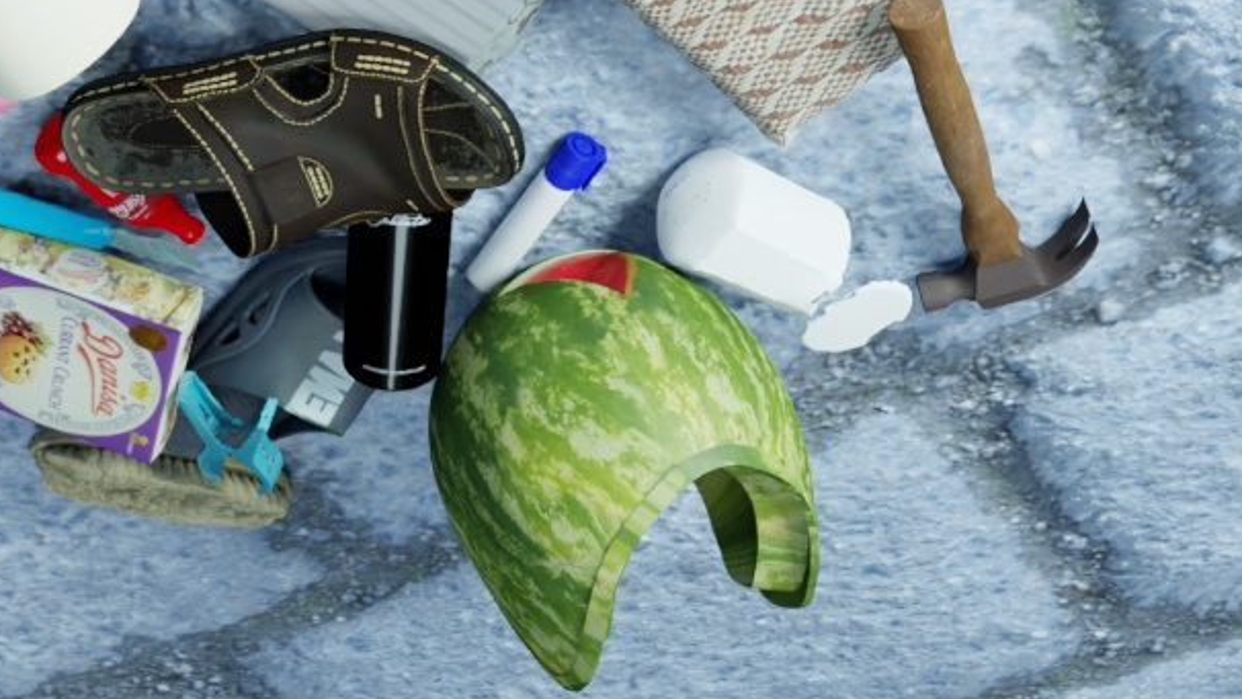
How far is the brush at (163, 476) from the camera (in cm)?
133.8
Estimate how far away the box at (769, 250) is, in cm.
114.7
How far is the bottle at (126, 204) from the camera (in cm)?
111.7
